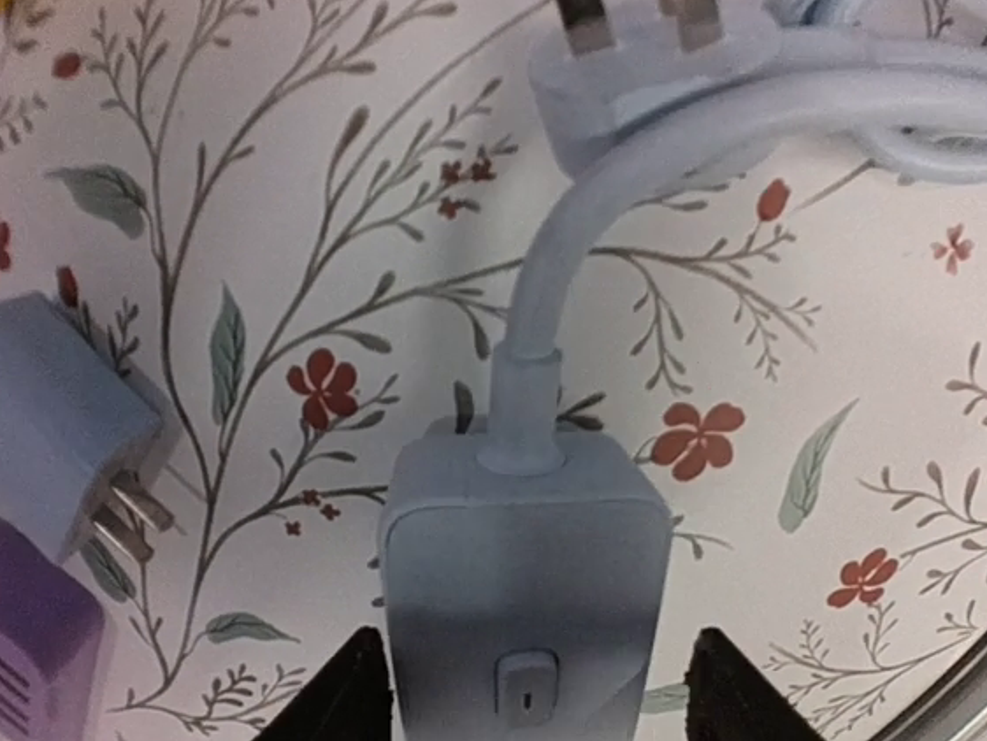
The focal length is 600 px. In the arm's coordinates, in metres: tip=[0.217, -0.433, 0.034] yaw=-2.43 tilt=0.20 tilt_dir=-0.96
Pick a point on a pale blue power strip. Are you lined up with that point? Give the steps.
Pale blue power strip: at (522, 608)
Going straight down, the gripper lands at: (539, 662)
Error right in the image ≈ -0.003 m
Error up in the image ≈ 0.015 m
Image right, in the arm's axes = (cos(yaw), sin(yaw)) = (cos(-2.43), sin(-2.43)) = (-0.757, -0.653)
Image up, in the arm's axes = (-sin(yaw), cos(yaw)) = (0.653, -0.757)
Move = error right × image right + error up × image up = -0.003 × (-0.757, -0.653) + 0.015 × (0.653, -0.757) = (0.012, -0.009) m
Target = tip + move = (0.217, -0.433) + (0.012, -0.009) = (0.229, -0.442) m
Length of the move = √(0.012² + (-0.009)²) = 0.015 m
Lined up (within 0.02 m)? 0.015 < 0.02, so yes
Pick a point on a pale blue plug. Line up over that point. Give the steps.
Pale blue plug: at (657, 46)
Going straight down, the gripper lands at: (539, 662)
Error right in the image ≈ 0.014 m
Error up in the image ≈ 0.095 m
Image right, in the arm's axes = (cos(yaw), sin(yaw)) = (cos(-2.43), sin(-2.43)) = (-0.757, -0.653)
Image up, in the arm's axes = (-sin(yaw), cos(yaw)) = (0.653, -0.757)
Move = error right × image right + error up × image up = 0.014 × (-0.757, -0.653) + 0.095 × (0.653, -0.757) = (0.051, -0.081) m
Target = tip + move = (0.217, -0.433) + (0.051, -0.081) = (0.268, -0.514) m
Length of the move = √(0.051² + (-0.081)²) = 0.096 m
Lined up already (within 0.02 m)? 0.096 ≥ 0.02, so no
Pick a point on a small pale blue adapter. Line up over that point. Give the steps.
Small pale blue adapter: at (60, 424)
Going straight down, the gripper lands at: (539, 662)
Error right in the image ≈ -0.089 m
Error up in the image ≈ 0.040 m
Image right, in the arm's axes = (cos(yaw), sin(yaw)) = (cos(-2.43), sin(-2.43)) = (-0.757, -0.653)
Image up, in the arm's axes = (-sin(yaw), cos(yaw)) = (0.653, -0.757)
Move = error right × image right + error up × image up = -0.089 × (-0.757, -0.653) + 0.040 × (0.653, -0.757) = (0.093, 0.028) m
Target = tip + move = (0.217, -0.433) + (0.093, 0.028) = (0.310, -0.405) m
Length of the move = √(0.093² + 0.028²) = 0.097 m
Lined up already (within 0.02 m)? 0.097 ≥ 0.02, so no
